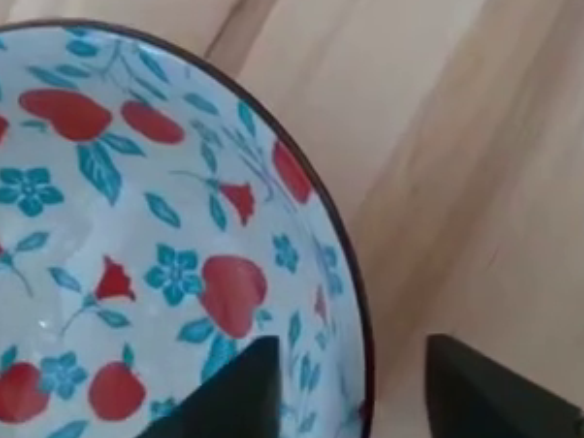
(1) what is distance of point (272, 20) to the camera
Solution: 15.9 centimeters
(2) what is distance of the red-and-blue floral bowl at (63, 254) to the camera
Solution: 14.9 centimeters
(3) what is distance of point (16, 167) to the camera
Solution: 13.8 centimeters
(4) what is distance of point (97, 409) to the camera
Solution: 15.1 centimeters
(5) what is distance of point (208, 18) to the camera
Solution: 16.3 centimeters
(6) what is distance of point (138, 353) to the camera
Solution: 15.2 centimeters
(7) Depth reading at point (550, 55)?
Solution: 14.2 centimeters
